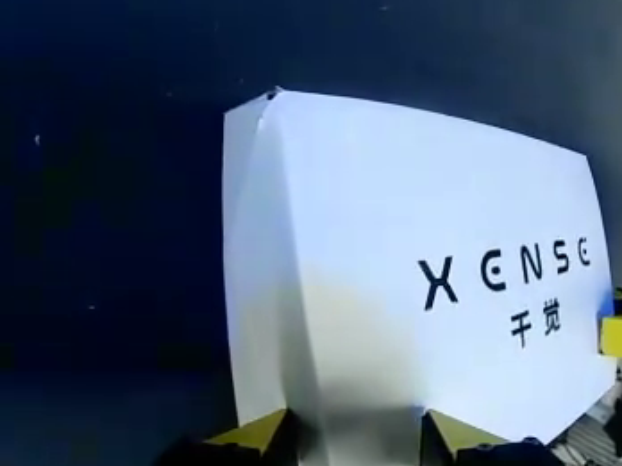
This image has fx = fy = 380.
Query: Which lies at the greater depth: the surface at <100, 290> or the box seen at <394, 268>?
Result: surface at <100, 290>
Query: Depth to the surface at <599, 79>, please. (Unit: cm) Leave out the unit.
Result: 24.9
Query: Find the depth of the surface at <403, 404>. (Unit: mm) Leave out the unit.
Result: 98
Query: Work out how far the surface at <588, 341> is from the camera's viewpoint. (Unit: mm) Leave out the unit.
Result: 152
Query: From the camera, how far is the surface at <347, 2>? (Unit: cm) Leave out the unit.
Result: 14.7
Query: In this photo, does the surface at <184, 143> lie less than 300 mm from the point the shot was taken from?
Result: Yes.
